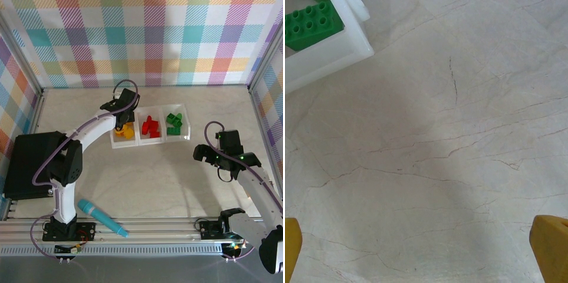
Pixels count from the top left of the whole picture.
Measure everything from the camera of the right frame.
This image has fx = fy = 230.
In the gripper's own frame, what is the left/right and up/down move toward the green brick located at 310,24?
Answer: 10.5 centimetres to the left, 7.7 centimetres up
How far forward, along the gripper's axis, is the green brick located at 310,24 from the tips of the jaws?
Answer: Roughly 19.7 centimetres
